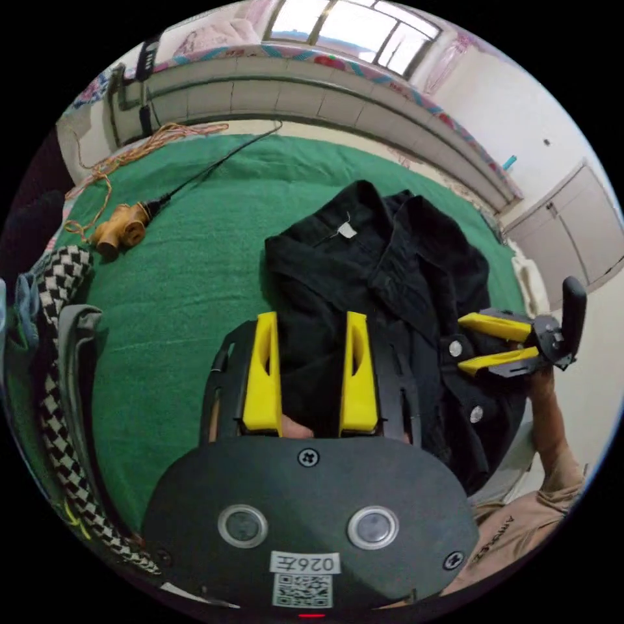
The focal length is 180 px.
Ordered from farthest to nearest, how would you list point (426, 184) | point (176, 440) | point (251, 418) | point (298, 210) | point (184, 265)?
point (426, 184), point (298, 210), point (184, 265), point (176, 440), point (251, 418)

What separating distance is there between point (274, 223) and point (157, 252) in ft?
0.51

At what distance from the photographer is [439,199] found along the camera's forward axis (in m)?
0.39

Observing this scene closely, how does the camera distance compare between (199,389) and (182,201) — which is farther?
(182,201)

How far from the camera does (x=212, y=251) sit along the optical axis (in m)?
0.18

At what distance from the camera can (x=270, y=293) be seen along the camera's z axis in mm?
181

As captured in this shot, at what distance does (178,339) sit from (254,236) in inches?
5.58

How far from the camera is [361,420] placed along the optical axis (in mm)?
62

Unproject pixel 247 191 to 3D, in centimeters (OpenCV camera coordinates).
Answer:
(-10.1, -19.0, 22.7)

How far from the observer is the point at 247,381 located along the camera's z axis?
0.08 meters

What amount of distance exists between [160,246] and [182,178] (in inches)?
6.19

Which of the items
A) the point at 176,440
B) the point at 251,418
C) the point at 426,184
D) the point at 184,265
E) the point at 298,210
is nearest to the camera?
the point at 251,418

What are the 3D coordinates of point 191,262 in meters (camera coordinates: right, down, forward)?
(-0.138, -0.061, 0.170)

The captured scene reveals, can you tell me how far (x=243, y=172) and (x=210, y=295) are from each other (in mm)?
233

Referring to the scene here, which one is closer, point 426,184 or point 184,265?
point 184,265

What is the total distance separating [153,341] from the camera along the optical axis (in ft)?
0.45

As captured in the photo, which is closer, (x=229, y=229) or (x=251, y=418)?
(x=251, y=418)

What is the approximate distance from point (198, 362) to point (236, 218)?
17.8 centimetres

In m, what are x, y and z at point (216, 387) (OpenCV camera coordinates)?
(-0.044, 0.031, 0.072)

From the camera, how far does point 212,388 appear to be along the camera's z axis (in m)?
0.07

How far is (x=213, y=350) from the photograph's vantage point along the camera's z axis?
0.498 ft

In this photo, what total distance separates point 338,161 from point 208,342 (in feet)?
1.35

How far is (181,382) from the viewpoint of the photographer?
0.445 feet
